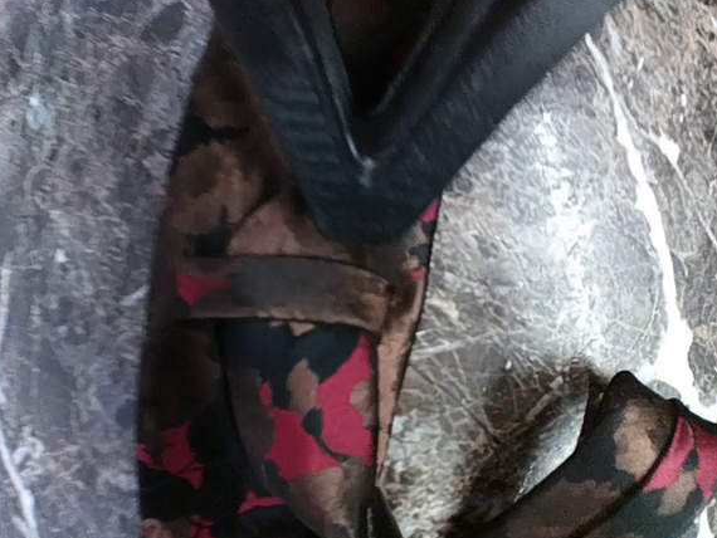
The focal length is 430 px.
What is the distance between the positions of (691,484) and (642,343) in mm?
39

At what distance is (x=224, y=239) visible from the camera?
0.09 meters

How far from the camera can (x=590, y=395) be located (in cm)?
9.7

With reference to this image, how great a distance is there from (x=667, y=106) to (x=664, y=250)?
0.04 meters

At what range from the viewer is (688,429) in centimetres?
7.3

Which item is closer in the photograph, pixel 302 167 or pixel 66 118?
pixel 302 167

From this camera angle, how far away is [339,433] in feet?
0.25

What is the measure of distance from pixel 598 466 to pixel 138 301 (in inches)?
4.83

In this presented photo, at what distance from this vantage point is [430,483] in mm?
99

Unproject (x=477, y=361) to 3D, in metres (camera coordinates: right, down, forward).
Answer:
(0.029, 0.022, 0.099)

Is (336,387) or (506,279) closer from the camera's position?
(336,387)

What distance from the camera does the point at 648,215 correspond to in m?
0.10

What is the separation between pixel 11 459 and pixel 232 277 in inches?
4.74

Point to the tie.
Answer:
(316,401)

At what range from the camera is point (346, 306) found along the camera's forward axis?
0.08 m

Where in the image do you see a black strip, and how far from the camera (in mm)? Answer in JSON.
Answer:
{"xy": [364, 136], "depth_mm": 68}

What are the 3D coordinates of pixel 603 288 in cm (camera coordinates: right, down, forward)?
(6.2, 0.5, 9.7)

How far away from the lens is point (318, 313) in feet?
0.27
